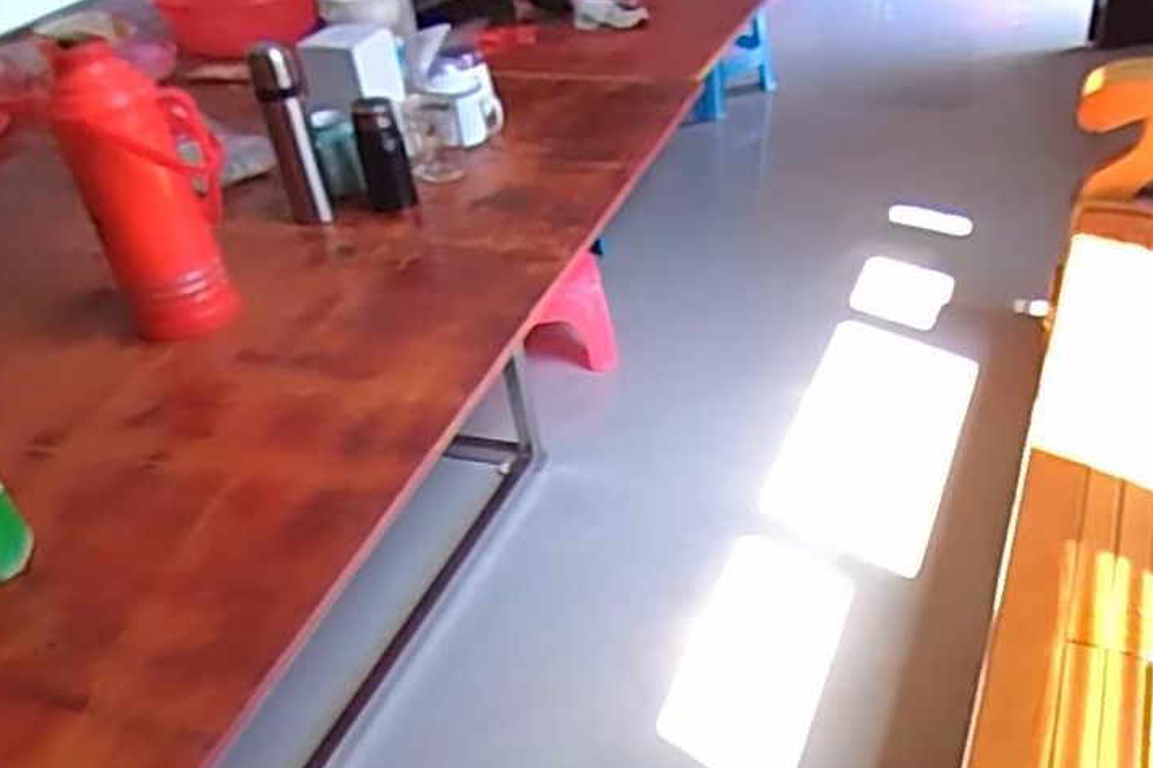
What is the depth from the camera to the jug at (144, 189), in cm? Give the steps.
Edges: (88, 35), (215, 330)
Actual span across the line of sight ≈ 38.5 cm
Span in pixels = √((215 − 88)² + (330 − 35)²) = 321 px
Focal length ≈ 1080 px
Depth = focal length × actual span ÷ span in pixels = 1080 × 38.5 ÷ 321 = 129.5 cm
